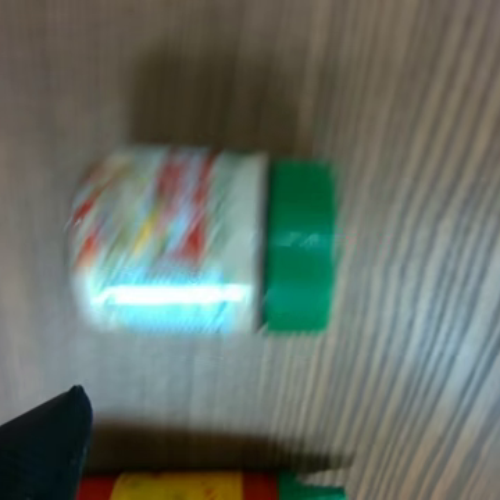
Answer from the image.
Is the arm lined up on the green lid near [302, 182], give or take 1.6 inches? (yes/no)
yes

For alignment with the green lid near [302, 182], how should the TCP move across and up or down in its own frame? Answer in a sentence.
The in-plane displacement from the gripper axis to the green lid near [302, 182] amounts to 0.1 inches left and 1.0 inches up.

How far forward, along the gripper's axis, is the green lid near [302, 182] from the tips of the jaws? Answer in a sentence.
The green lid near [302, 182] lies ahead of the gripper tips, along the gripper axis, by 3.3 inches.

